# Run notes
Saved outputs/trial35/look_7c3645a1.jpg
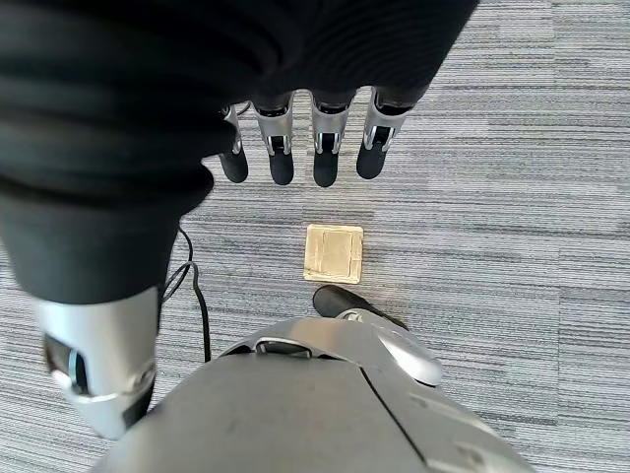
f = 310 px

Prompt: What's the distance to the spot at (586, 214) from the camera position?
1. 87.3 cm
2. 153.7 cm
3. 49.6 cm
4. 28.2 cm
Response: 3

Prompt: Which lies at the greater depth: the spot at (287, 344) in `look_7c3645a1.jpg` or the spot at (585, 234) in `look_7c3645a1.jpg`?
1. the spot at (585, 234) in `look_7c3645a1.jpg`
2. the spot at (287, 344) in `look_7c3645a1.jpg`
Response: 1

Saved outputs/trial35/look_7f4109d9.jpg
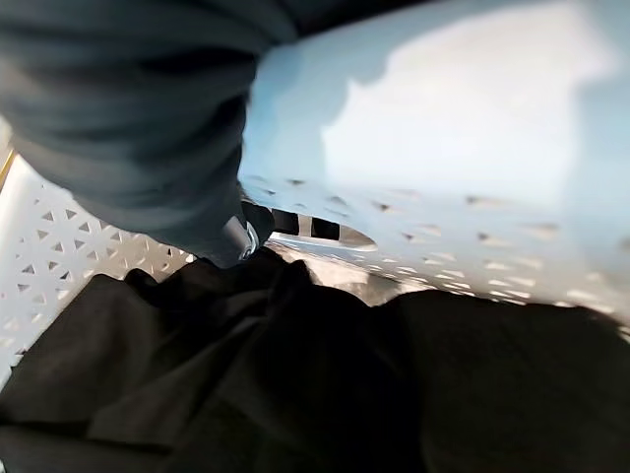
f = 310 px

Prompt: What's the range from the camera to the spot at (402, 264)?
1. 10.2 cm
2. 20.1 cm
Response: 1

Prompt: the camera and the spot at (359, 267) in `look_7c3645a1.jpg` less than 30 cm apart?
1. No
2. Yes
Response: 1

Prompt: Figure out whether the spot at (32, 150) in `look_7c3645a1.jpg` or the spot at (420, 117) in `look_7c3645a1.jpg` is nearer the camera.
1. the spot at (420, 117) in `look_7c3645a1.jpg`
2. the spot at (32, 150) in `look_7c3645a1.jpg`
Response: 2

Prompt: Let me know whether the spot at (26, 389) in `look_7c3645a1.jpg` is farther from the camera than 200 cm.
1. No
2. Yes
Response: 1

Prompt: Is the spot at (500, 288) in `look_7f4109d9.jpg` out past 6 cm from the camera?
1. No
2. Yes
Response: 2

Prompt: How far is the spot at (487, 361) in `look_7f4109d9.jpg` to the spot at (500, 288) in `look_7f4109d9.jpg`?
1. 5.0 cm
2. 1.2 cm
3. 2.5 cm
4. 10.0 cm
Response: 3

